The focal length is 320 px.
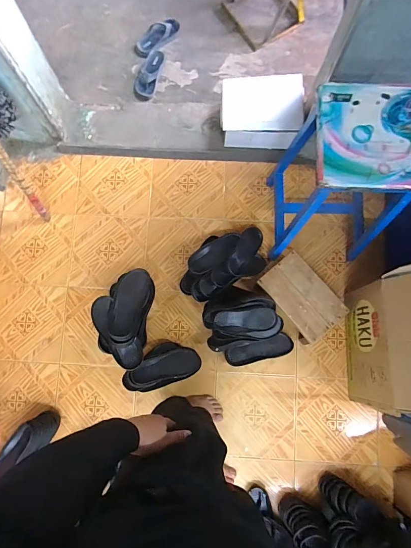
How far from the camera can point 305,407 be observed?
114.1cm

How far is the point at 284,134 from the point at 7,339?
51.34 inches

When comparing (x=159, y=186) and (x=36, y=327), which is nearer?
(x=36, y=327)

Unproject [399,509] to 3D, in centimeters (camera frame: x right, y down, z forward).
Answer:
(66.1, 80.4, 101.9)

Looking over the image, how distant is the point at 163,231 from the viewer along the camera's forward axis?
129.0cm

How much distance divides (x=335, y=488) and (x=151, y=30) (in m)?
2.055

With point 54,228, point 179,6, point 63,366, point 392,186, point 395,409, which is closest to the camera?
point 392,186

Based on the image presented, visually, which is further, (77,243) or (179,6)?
(179,6)

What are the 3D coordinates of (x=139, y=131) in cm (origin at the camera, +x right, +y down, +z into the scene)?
(-27.6, -57.7, 138.0)

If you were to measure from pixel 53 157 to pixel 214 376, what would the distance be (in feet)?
3.627

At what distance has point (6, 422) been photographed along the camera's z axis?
3.633ft

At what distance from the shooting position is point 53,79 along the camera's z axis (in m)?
1.284

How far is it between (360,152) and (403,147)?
9.7 cm

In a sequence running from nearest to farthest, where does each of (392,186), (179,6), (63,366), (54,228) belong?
(392,186)
(63,366)
(54,228)
(179,6)

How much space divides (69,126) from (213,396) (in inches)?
48.31

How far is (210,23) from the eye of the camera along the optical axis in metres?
1.673

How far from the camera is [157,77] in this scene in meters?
1.596

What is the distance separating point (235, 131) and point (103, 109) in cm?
57.2

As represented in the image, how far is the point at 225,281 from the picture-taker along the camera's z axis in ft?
3.813

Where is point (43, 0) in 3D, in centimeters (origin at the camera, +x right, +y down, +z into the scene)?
(-79.3, -131.2, 169.0)

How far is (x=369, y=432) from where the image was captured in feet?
3.703

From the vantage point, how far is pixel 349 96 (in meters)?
0.825

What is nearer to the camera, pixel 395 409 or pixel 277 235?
pixel 395 409
